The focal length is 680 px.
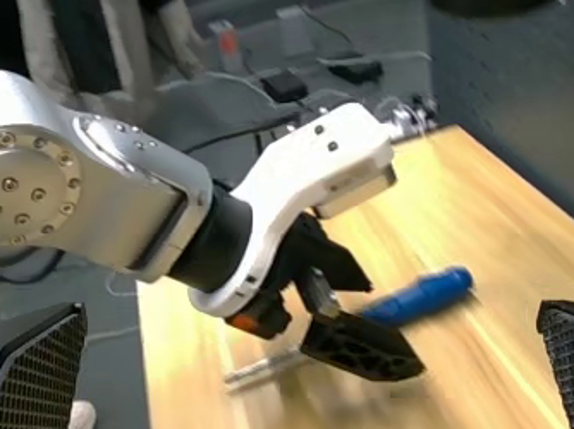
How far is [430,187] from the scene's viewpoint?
0.521 m

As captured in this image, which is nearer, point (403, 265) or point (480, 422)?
point (480, 422)

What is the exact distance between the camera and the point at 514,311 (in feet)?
1.275

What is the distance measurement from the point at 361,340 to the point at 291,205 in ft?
0.253

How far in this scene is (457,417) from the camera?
1.091 ft

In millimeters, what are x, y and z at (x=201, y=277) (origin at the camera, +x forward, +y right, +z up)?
(320, -40, -30)

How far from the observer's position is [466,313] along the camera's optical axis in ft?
1.297

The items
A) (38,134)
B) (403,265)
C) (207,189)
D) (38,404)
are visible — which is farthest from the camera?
(403,265)

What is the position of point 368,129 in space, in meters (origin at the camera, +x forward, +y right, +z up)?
(0.314, 0.037, 0.038)

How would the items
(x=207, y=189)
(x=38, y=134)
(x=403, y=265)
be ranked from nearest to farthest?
(x=38, y=134)
(x=207, y=189)
(x=403, y=265)

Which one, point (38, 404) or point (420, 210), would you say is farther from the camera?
point (420, 210)

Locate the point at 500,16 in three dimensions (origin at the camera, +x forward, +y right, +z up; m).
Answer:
(0.313, 0.094, 0.087)

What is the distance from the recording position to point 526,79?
1.540 feet

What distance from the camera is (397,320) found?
391 millimetres

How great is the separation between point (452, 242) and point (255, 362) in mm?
157

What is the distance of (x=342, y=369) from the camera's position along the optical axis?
0.342 m

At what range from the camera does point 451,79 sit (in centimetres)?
59.5

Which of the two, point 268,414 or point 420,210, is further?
point 420,210

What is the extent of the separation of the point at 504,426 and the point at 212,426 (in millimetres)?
149

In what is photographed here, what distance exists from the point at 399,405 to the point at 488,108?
0.281 metres

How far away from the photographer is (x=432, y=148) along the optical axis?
574mm

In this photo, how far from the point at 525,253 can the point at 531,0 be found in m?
0.172

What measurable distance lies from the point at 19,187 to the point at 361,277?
0.184 metres
